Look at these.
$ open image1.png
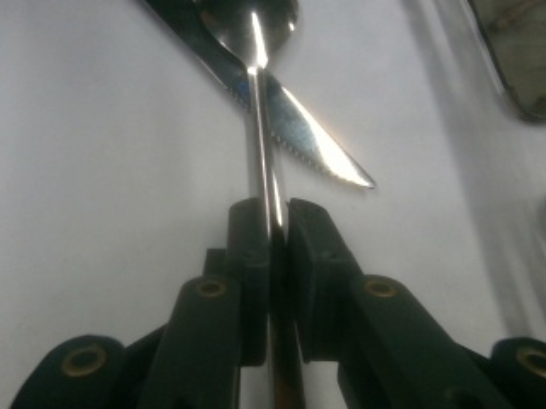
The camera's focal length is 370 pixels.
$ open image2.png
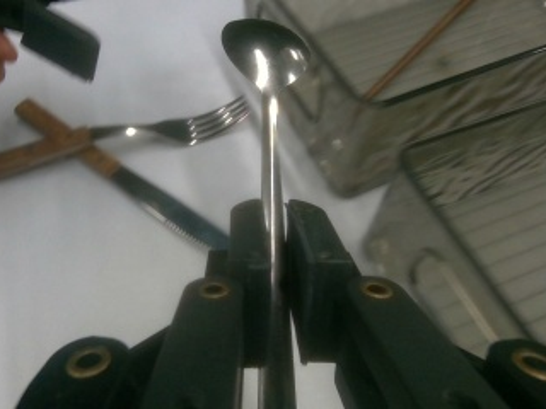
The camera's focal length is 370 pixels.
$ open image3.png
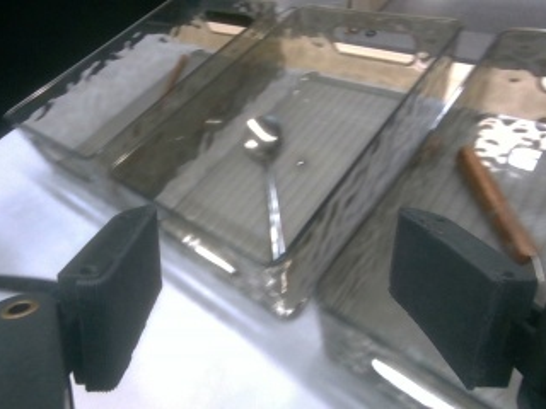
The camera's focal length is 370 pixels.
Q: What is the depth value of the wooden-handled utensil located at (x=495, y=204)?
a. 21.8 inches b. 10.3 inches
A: b. 10.3 inches
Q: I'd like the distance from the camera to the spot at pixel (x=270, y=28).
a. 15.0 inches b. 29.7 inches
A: a. 15.0 inches
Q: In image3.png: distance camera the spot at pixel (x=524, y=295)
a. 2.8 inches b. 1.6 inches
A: a. 2.8 inches
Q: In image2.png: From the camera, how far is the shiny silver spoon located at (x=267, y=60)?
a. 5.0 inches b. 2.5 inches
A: a. 5.0 inches
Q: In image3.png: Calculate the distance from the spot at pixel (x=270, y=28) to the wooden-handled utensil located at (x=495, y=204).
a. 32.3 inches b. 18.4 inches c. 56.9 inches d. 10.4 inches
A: d. 10.4 inches
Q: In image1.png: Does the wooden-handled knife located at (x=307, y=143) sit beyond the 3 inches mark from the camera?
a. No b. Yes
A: b. Yes
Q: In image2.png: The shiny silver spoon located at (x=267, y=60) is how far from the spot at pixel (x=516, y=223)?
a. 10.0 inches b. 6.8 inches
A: b. 6.8 inches
